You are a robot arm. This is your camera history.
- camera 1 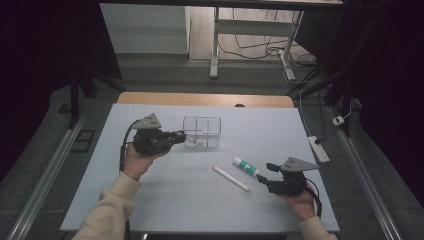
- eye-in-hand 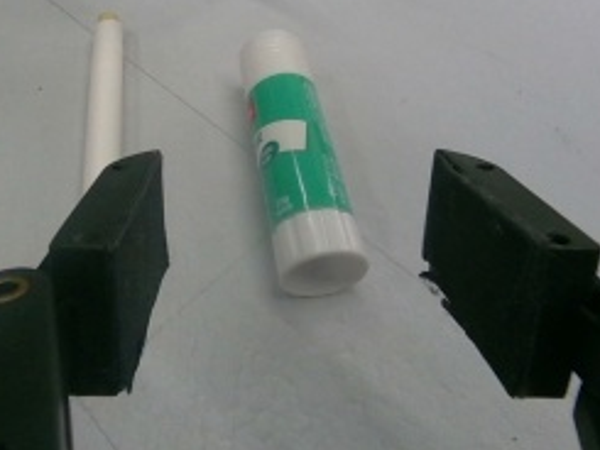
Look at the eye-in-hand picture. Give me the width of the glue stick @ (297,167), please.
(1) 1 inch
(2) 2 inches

(1) 1 inch

